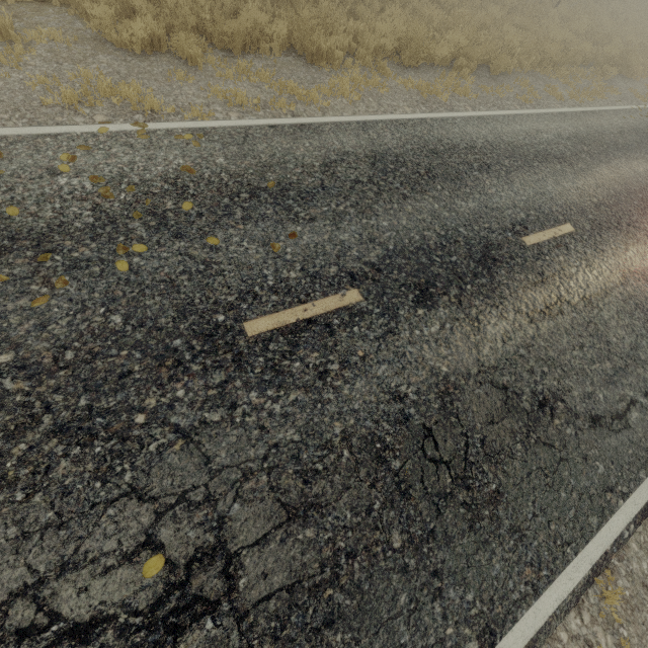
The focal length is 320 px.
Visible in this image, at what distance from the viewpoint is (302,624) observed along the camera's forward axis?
8.29 ft

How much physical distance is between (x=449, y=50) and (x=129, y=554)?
11850 millimetres

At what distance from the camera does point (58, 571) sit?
89.9 inches

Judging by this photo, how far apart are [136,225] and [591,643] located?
6.47m

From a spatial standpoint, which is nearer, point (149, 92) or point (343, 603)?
point (343, 603)

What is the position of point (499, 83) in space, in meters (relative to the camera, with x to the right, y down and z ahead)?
(5.11, -7.00, 9.43)

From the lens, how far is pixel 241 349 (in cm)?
337

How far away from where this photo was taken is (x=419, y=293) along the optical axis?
4379mm

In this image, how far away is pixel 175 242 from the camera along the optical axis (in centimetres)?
379

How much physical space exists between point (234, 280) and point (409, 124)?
5411mm

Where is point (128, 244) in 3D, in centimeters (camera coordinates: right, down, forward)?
(-219, -89, 362)

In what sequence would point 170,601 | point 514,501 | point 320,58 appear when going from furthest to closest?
point 320,58 > point 514,501 > point 170,601

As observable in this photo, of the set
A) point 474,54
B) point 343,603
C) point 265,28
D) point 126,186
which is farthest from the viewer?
point 474,54

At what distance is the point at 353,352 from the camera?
3699 millimetres

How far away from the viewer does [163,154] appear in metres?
4.48

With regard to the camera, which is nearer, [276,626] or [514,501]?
[276,626]

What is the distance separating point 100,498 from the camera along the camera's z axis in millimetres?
2523

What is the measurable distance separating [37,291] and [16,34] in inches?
191

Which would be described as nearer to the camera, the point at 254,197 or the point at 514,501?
the point at 514,501

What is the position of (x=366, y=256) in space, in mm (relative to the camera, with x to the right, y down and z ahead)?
(577, -924, 4445)

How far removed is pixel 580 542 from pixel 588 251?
16.1ft

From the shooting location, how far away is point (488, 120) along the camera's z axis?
7.66 meters

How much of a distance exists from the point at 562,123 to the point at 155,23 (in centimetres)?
986
